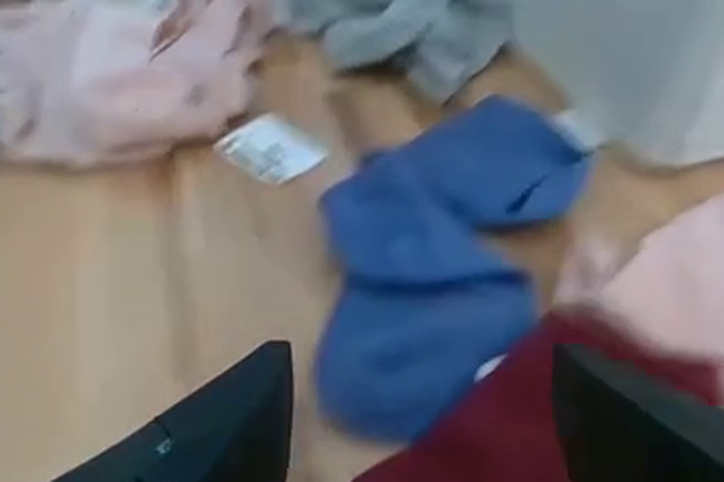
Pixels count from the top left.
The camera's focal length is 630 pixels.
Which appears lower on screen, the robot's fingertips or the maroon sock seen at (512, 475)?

the maroon sock seen at (512, 475)

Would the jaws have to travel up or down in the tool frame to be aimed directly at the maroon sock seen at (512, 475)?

down

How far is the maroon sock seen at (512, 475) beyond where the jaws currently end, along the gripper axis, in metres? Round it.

0.07 m

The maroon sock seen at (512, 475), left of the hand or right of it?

right

